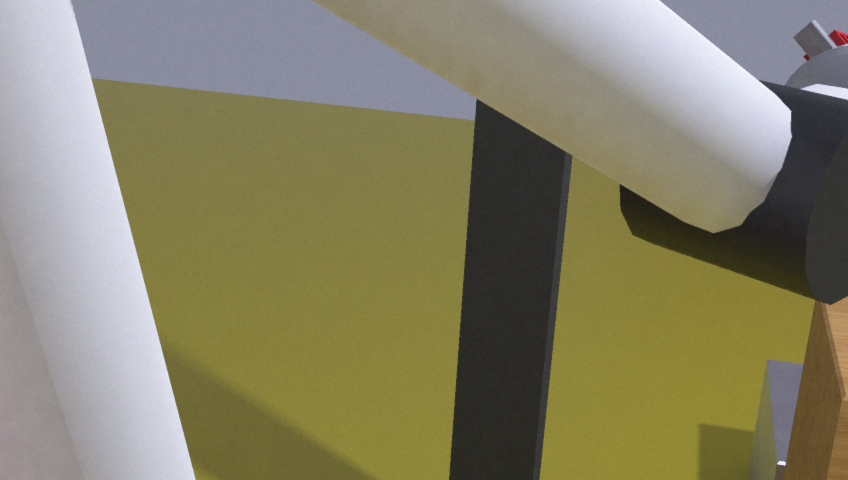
**distance from camera to the spot at pixel (564,67) in m? Number only.**
0.34

**I need to know: is the spot at pixel (302,354) over 2 m from the camera? Reply YES or NO.**
YES

**Is the spot at pixel (745,344) more than 1 m from where the picture was taken? Reply YES or NO.**
YES

**How much distance separates the camera from the spot at pixel (511,131) in m? Number only.**
1.64

